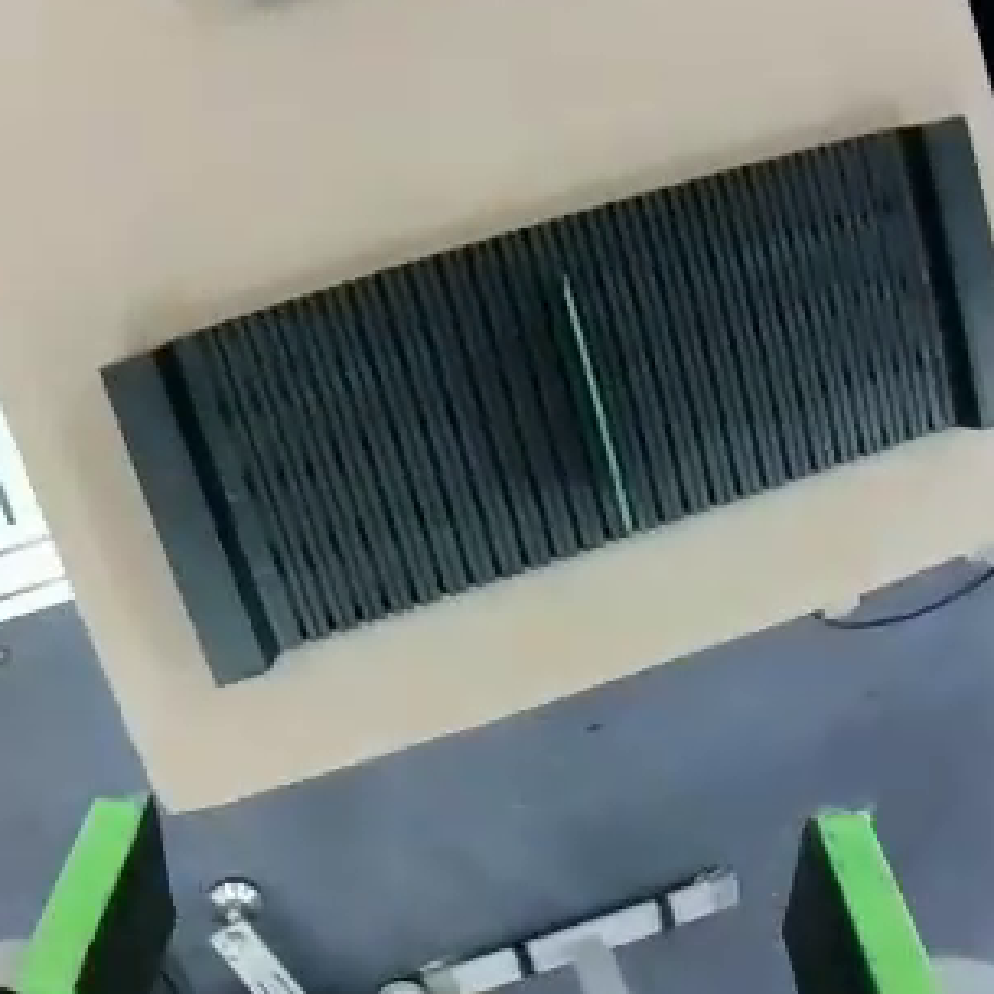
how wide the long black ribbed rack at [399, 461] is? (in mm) 175
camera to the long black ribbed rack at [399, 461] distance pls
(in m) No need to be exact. 0.61
